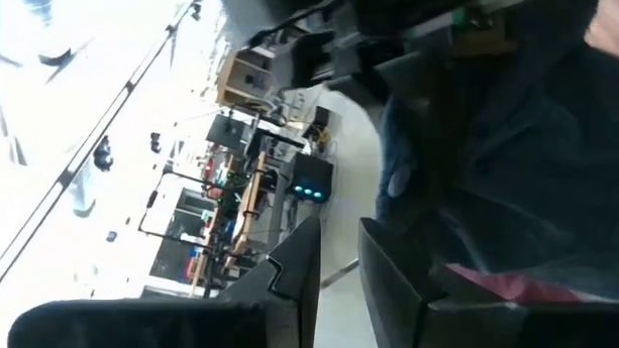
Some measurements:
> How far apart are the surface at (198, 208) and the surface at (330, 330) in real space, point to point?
Looks like 228.2 centimeters.
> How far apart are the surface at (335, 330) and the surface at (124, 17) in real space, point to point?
Looks like 347.1 centimeters.
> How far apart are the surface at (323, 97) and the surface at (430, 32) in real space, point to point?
Looks like 499.5 centimeters.
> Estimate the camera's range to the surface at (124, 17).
317.8 centimeters.
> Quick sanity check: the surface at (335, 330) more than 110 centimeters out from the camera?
yes
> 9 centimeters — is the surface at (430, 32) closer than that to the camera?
no
